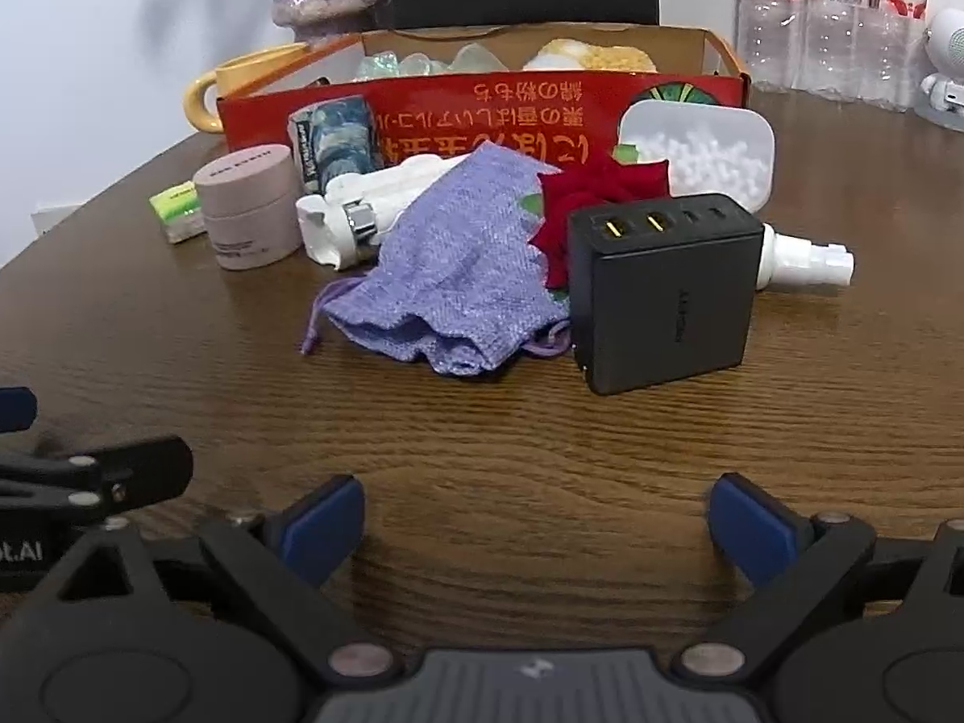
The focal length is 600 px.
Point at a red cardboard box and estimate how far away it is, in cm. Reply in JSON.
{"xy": [540, 114], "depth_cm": 30.3}
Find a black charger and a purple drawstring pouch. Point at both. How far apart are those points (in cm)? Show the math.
Black charger: pixel (662, 292), depth ~ 17.6 cm
Purple drawstring pouch: pixel (451, 277), depth ~ 22.2 cm
Offset in the image plane ~ 7.0 cm
Depth offset = 22.2 - 17.6 = 4.6 cm
Straight-line distance = sqrt(offset in the image plane**2 + depth offset**2) = sqrt(7.0**2 + 4.6**2) = 8.4 cm
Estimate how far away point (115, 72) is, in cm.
69.7
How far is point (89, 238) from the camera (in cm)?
34.4
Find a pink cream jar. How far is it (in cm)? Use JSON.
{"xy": [253, 215], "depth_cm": 26.4}
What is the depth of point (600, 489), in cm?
16.4
